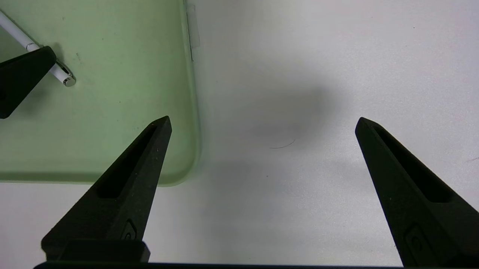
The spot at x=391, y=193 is 8.9 cm above the work surface.
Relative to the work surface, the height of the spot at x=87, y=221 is 13.5 cm.
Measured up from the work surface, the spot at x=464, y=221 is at 11.2 cm.
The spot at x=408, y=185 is 9.9 cm above the work surface.
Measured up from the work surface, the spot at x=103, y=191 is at 12.3 cm.
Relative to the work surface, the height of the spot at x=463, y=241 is 11.9 cm.
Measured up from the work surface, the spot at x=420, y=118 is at 0.0 cm.
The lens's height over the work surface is 18.8 cm.
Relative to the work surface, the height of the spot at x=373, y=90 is 0.0 cm.
